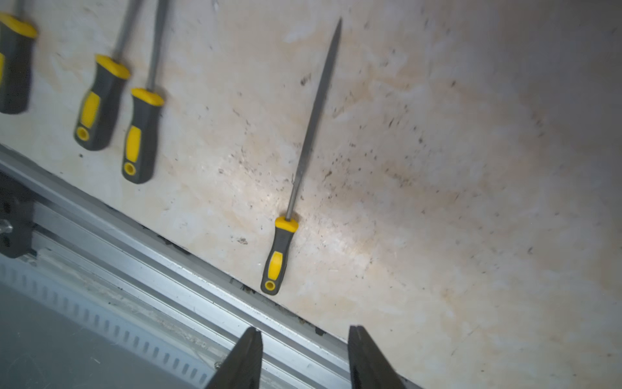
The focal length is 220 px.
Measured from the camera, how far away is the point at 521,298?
0.520 ft

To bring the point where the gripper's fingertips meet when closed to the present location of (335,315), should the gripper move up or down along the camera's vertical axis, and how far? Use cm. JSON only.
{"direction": "down", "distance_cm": 4.0}

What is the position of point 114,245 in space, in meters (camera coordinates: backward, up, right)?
(-0.190, -0.036, -0.168)

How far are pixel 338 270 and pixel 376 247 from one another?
35 mm

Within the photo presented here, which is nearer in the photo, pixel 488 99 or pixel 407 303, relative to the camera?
pixel 488 99

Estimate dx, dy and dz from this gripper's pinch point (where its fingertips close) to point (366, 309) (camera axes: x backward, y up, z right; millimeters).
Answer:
(-85, -32, 48)

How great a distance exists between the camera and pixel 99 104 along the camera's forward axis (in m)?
0.142

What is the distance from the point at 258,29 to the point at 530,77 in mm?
153

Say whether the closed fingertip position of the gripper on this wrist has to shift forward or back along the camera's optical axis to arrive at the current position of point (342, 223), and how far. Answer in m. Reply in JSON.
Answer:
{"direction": "forward", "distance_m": 0.064}

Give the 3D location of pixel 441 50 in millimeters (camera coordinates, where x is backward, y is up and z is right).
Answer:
(-119, 77, 74)

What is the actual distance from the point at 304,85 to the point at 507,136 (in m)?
0.123

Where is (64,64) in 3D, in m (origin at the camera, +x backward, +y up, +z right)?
(-0.150, 0.088, -0.167)

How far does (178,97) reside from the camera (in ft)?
0.480

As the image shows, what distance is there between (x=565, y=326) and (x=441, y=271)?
100 millimetres

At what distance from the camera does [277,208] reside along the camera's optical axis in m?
0.163

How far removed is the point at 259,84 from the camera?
0.137 m

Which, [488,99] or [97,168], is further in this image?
[97,168]

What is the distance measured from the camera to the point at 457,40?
0.384 ft

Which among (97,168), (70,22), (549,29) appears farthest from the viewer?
(97,168)

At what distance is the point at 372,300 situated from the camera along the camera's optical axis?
0.176 meters

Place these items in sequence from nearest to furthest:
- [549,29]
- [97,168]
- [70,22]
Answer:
1. [549,29]
2. [70,22]
3. [97,168]

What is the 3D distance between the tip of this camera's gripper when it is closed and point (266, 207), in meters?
0.088

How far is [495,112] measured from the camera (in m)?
0.125

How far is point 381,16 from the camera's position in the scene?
0.118m

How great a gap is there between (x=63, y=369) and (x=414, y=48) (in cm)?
42.5

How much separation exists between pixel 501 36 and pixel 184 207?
22.4cm

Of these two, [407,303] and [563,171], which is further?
[407,303]
